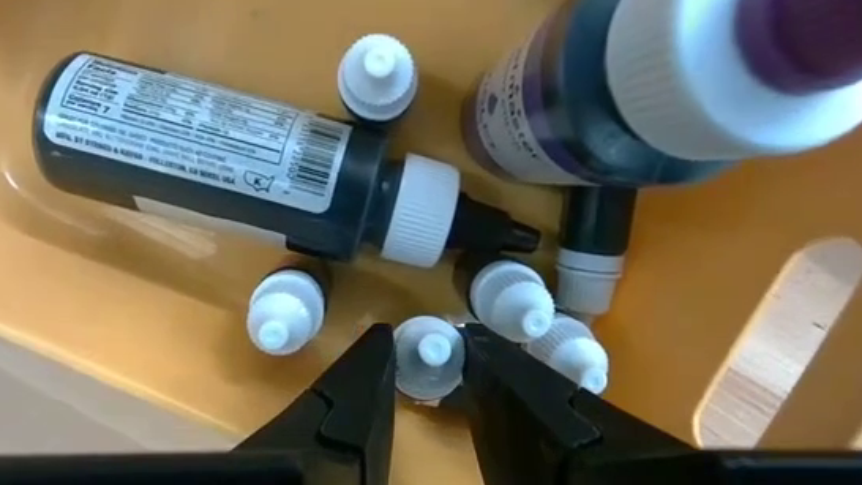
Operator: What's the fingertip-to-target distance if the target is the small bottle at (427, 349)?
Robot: 0.8 cm
